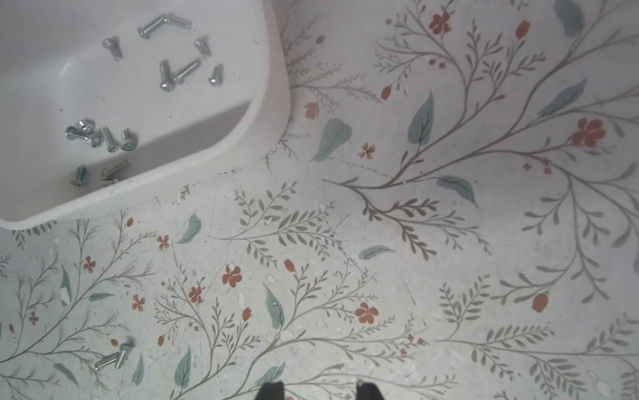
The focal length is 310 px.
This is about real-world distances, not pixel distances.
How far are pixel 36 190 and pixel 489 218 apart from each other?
0.348m

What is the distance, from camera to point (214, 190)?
9.83 inches

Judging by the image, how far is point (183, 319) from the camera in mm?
249

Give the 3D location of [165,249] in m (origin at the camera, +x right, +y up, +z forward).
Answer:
(-0.129, -0.039, 0.259)

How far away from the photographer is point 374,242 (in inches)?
8.32

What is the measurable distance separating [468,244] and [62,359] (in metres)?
0.364

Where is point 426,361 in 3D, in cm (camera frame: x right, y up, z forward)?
(6.9, -9.8, 19.6)

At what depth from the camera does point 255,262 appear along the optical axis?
23.6cm

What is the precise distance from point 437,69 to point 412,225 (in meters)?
0.095

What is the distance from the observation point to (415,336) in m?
0.199

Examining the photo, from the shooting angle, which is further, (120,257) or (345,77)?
(120,257)

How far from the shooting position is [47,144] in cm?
28.2

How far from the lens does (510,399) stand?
0.182 metres

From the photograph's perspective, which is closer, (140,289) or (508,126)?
(508,126)

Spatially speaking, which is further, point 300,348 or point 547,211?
point 300,348

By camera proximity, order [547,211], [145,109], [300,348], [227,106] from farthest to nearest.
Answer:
[145,109]
[227,106]
[300,348]
[547,211]

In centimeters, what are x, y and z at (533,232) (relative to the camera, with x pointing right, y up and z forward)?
(12.7, -1.9, 18.6)

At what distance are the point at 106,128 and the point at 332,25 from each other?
21.1 centimetres

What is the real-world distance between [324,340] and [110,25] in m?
0.297

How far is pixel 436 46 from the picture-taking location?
8.29 inches

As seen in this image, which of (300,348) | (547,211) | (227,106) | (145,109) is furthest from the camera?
(145,109)

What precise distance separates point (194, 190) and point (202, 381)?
143 millimetres

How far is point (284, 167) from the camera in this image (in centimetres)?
23.4
